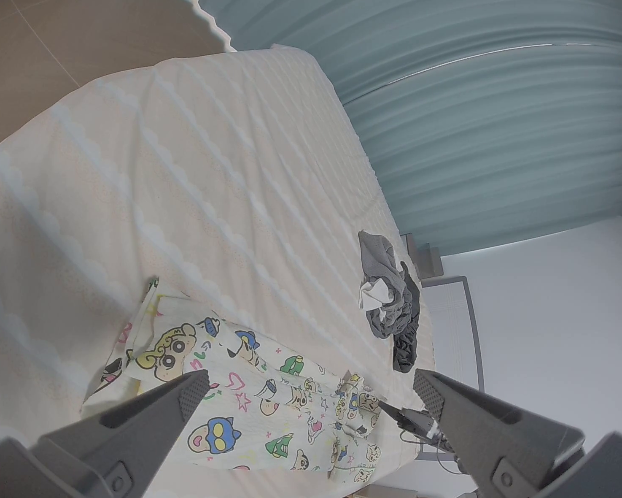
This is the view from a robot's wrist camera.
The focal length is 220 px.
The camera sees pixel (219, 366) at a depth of 17 centimetres.
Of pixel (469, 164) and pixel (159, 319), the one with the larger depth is pixel (469, 164).
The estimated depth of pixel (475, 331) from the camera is 140 centimetres.
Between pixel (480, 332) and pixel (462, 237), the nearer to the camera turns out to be pixel (480, 332).
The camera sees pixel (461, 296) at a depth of 165 centimetres.
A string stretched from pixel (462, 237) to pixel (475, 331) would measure 88 centimetres.
